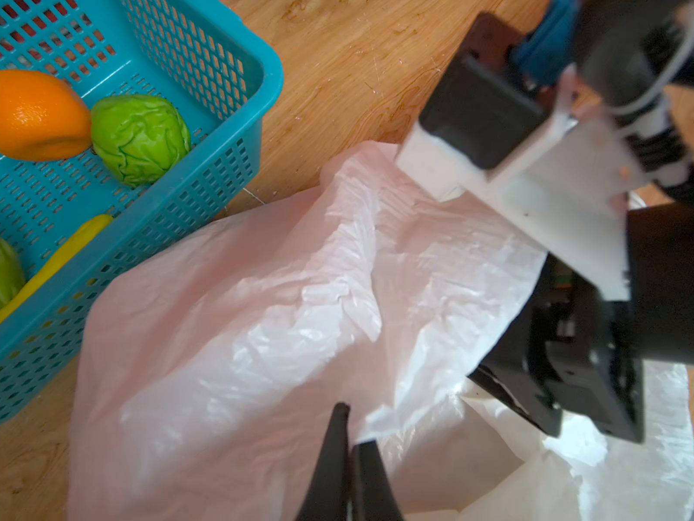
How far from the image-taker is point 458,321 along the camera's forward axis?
106mm

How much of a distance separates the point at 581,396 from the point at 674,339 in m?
0.034

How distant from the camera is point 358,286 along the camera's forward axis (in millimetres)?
117

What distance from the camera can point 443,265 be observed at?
117 millimetres

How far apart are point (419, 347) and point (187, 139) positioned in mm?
270

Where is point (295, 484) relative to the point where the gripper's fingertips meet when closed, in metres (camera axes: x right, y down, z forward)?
(-0.017, 0.020, 0.002)

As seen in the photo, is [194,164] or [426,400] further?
[194,164]

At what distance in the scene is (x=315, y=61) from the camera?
324 millimetres

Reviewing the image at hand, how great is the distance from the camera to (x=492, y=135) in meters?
0.085

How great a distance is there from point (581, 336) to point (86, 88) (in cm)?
44.4

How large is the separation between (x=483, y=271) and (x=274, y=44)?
1.138 feet

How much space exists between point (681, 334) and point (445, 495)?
7.47 inches

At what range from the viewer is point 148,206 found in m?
0.165

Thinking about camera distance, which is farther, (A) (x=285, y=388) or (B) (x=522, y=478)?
(B) (x=522, y=478)

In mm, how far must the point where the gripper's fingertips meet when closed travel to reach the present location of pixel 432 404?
29

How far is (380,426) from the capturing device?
0.288ft

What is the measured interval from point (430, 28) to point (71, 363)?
478 millimetres

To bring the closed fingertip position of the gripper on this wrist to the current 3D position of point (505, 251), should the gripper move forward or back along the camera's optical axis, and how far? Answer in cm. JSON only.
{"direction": "forward", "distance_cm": 1.9}

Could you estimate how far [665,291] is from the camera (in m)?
0.097

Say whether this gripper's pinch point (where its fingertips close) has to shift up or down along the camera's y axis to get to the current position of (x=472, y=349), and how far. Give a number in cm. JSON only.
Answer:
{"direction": "up", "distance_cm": 1.9}

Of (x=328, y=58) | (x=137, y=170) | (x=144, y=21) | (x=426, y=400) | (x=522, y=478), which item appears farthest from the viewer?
(x=328, y=58)

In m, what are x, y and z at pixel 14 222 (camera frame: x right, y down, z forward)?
(-0.305, -0.033, 0.268)

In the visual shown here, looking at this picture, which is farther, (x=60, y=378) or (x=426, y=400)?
(x=60, y=378)

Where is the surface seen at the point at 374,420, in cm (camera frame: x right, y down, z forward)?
(0.8, 4.4, 8.9)

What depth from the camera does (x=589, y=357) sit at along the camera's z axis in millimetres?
94

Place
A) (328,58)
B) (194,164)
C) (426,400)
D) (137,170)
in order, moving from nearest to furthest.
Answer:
1. (426,400)
2. (194,164)
3. (137,170)
4. (328,58)

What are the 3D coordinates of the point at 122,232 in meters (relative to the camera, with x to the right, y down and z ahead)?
(-0.124, -0.014, 0.162)
